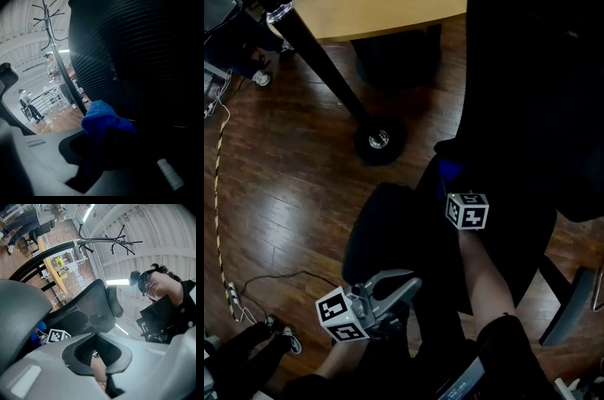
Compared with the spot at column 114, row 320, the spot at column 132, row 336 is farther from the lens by 7 feet.
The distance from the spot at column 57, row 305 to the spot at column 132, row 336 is 14 feet.
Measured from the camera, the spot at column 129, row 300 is 8 feet away.
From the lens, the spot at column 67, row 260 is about 7 feet away.
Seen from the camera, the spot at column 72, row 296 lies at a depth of 8 feet.
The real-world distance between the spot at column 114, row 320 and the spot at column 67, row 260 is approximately 10 feet.
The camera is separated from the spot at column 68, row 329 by 1 foot.
